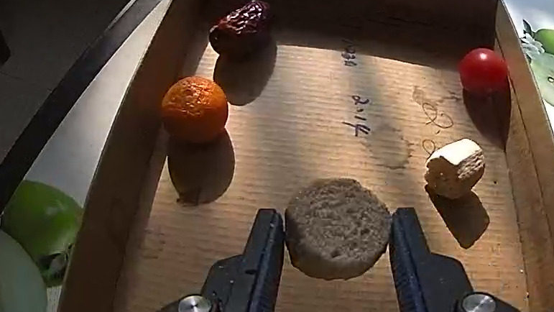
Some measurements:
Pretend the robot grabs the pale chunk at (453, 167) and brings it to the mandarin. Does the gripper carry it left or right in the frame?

Left

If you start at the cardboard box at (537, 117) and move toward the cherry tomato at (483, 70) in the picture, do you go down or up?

Up

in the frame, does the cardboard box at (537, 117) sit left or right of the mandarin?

Right

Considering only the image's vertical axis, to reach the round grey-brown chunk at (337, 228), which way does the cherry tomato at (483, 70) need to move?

Down

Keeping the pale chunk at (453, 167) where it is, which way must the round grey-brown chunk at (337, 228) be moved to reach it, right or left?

Right

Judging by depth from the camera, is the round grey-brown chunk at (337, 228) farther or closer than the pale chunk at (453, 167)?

Closer

